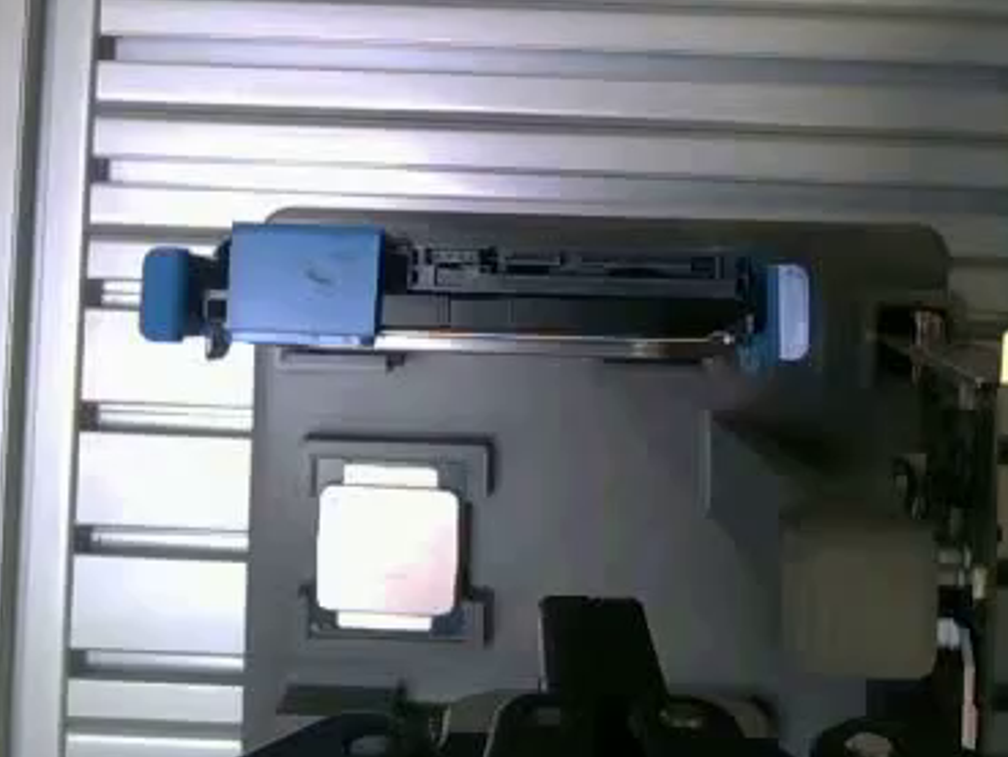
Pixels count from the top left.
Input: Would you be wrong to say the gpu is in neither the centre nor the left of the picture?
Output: No.
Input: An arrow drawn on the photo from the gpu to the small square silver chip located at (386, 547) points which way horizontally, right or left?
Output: Left.
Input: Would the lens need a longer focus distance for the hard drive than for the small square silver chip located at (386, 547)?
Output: No.
